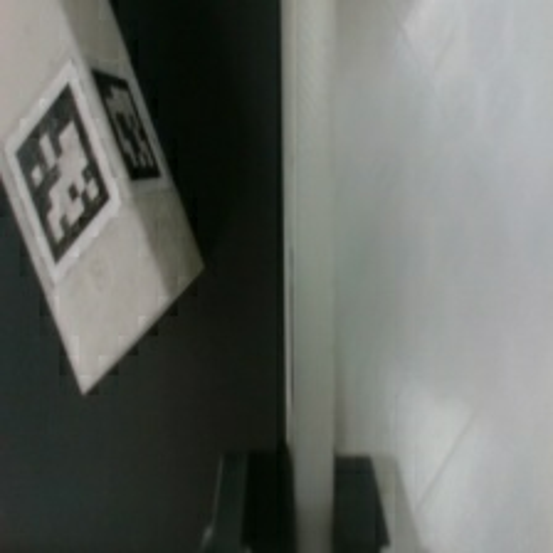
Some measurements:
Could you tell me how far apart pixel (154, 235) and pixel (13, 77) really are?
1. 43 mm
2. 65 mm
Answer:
1.
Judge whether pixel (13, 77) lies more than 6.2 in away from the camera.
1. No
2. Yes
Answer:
1.
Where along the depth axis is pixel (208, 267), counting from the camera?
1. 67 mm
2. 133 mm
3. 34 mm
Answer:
2.
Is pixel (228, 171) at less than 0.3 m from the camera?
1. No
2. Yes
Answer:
2.
